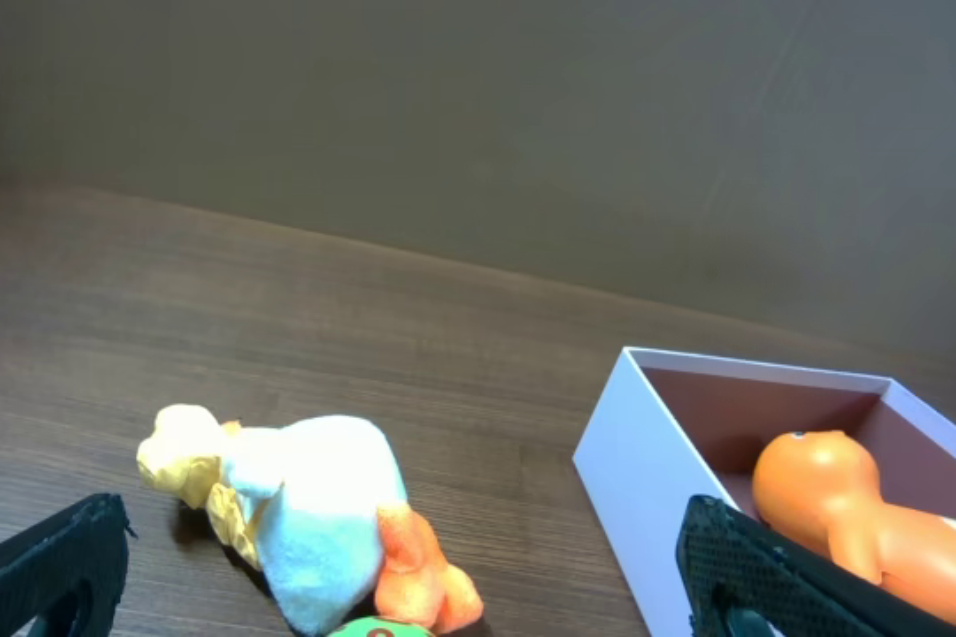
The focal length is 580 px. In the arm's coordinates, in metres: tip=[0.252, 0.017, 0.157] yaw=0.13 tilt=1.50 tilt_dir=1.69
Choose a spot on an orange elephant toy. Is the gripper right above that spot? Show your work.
Orange elephant toy: at (427, 595)
Going straight down, the gripper lands: below the image
Offset right in the image ≈ 0.036 m
Offset up in the image ≈ 0.086 m
Image right, in the arm's axes = (cos(yaw), sin(yaw)) = (cos(0.13), sin(0.13)) = (0.992, 0.130)
Image up, in the arm's axes = (-sin(yaw), cos(yaw)) = (-0.130, 0.992)
Move = offset right * image right + offset up * image up = 0.036 * (0.992, 0.130) + 0.086 * (-0.130, 0.992) = (0.025, 0.090) m
Target = tip + move = (0.252, 0.017) + (0.025, 0.090) = (0.277, 0.107) m
Length of the move = sqrt(0.025^2 + 0.090^2) = 0.093 m
Lined up (within 0.02 m)? 0.093 >= 0.02, so no
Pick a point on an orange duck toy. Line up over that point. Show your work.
Orange duck toy: at (903, 547)
Going straight down, the gripper lands: below the image
Offset right in the image ≈ 0.273 m
Offset up in the image ≈ 0.125 m
Image right, in the arm's axes = (cos(yaw), sin(yaw)) = (cos(0.13), sin(0.13)) = (0.992, 0.130)
Image up, in the arm's axes = (-sin(yaw), cos(yaw)) = (-0.130, 0.992)
Move = offset right * image right + offset up * image up = 0.273 * (0.992, 0.130) + 0.125 * (-0.130, 0.992) = (0.255, 0.159) m
Target = tip + move = (0.252, 0.017) + (0.255, 0.159) = (0.507, 0.176) m
Length of the move = sqrt(0.255^2 + 0.159^2) = 0.301 m
Already lined up (within 0.02 m)? 0.301 >= 0.02, so no
